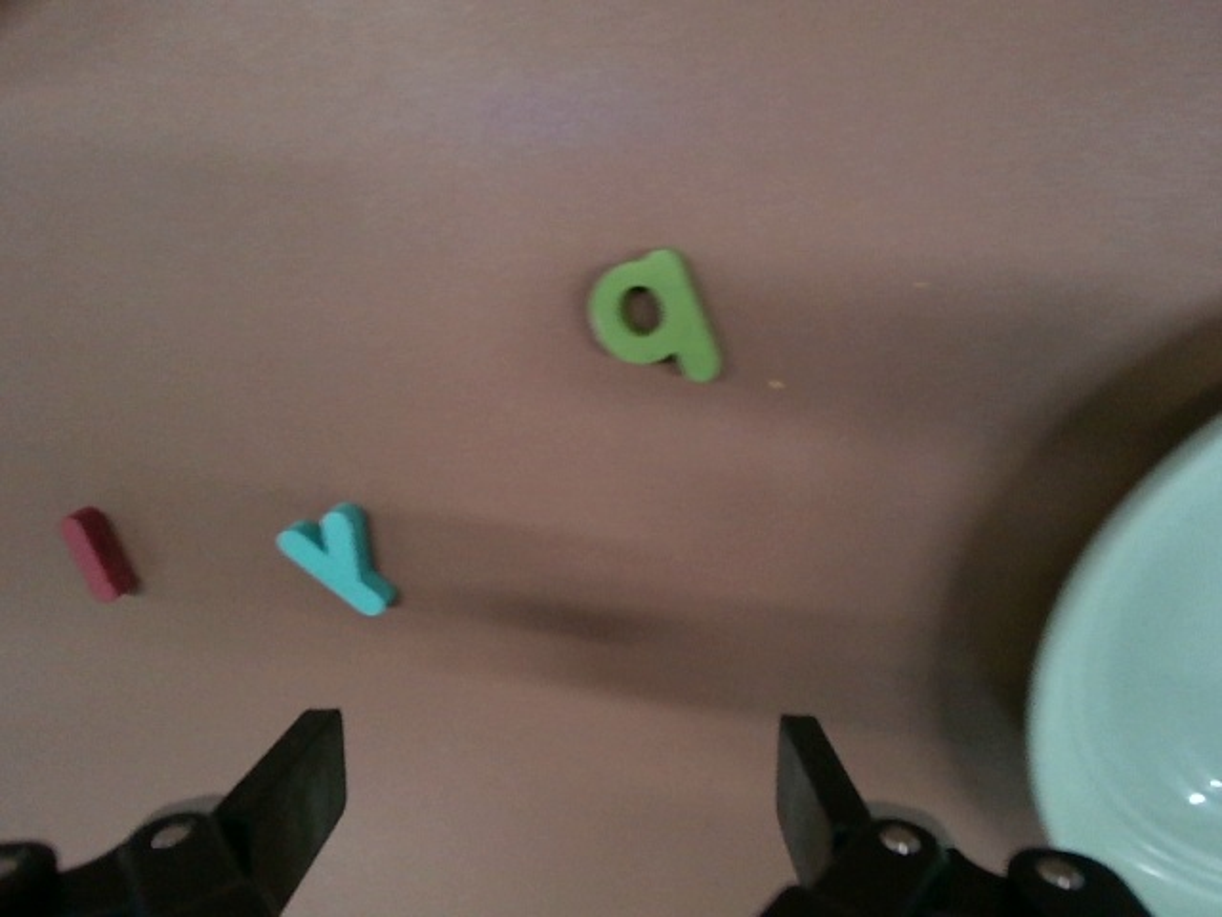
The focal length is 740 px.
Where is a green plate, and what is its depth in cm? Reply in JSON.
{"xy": [1148, 707], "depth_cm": 19.4}
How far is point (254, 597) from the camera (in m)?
0.221
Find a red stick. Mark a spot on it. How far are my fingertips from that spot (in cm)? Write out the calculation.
Where the fingertips would meet: pixel (567, 730), depth ≈ 16.4 cm
Red stick: pixel (98, 553), depth ≈ 21.5 cm
Forward = object depth − fingertip depth = 21.5 − 16.4 = 5.1 cm
Right of the fingertips ≈ -14.1 cm
Down from the fingertips ≈ -3.3 cm
Total distance = √(forward² + right² + down²) = √(5.1² + (-14.1)² + (-3.3)²) = 15.4 cm
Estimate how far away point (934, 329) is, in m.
0.173
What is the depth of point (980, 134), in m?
0.158
